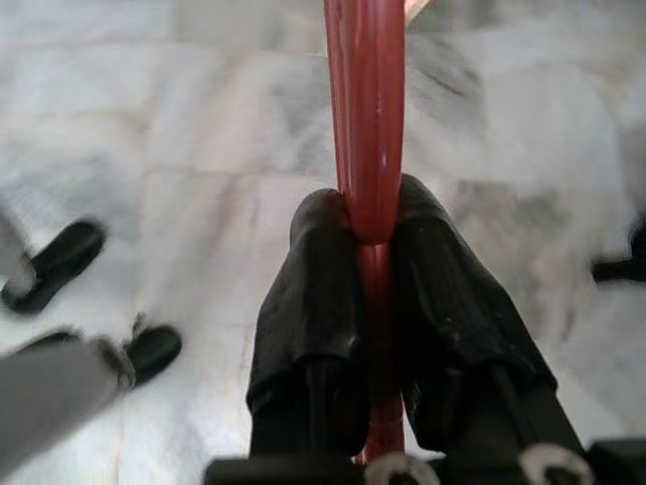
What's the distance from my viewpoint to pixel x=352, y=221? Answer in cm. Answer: 7.2 centimetres
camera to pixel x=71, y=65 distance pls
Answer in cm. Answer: 80.4 centimetres
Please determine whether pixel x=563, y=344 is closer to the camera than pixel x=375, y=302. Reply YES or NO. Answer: NO
